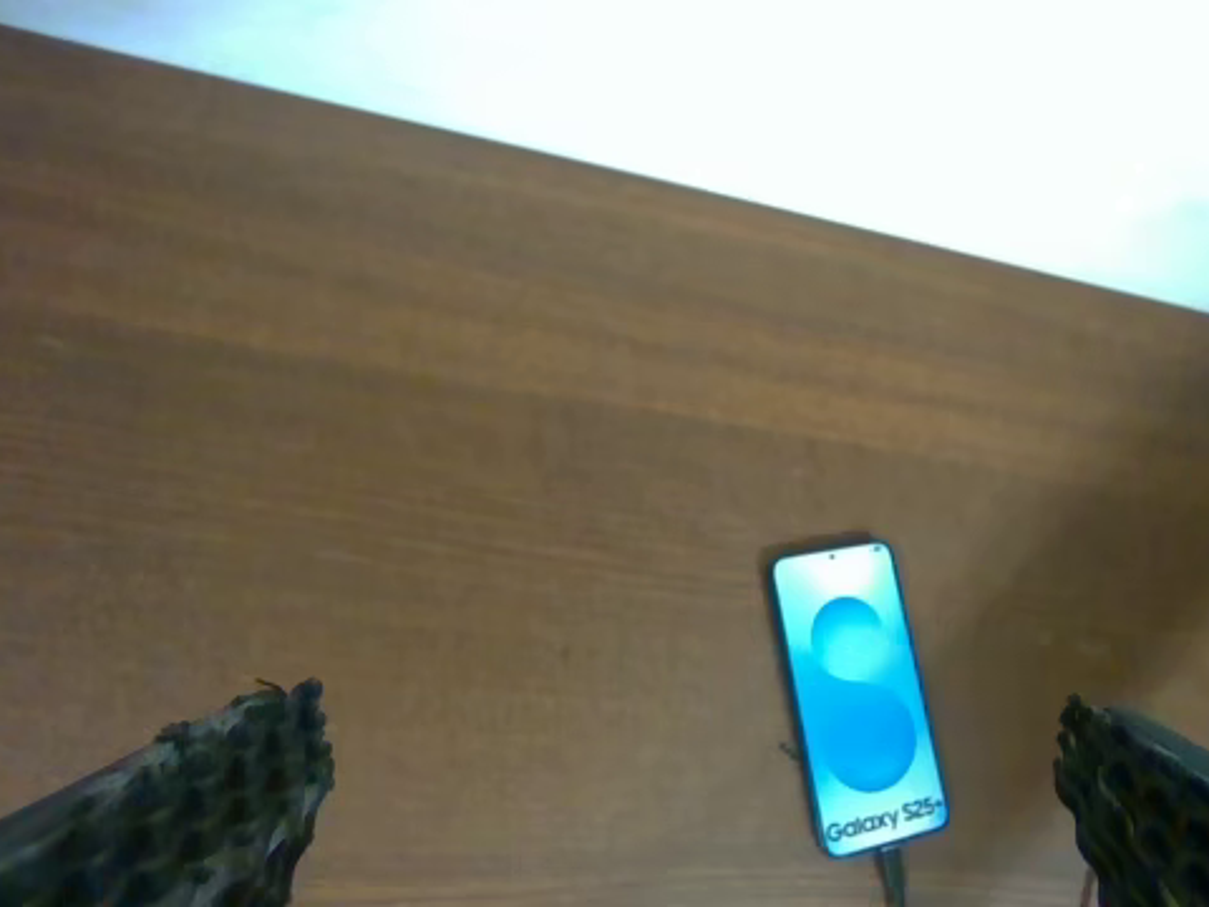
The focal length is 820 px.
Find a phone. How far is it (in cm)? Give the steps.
Position in the image: (877, 797)
Edge pixels: (828, 548), (886, 842)
Span in pixels = sqrt((886 - 828)^2 + (842 - 548)^2) = 300 px
Real span ≈ 15.7 cm
Depth = focal length * real span / span in pixels = 820 * 15.7 / 300 = 42.9 cm
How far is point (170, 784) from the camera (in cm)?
7.1
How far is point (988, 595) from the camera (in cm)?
49.4
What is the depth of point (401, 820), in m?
0.38
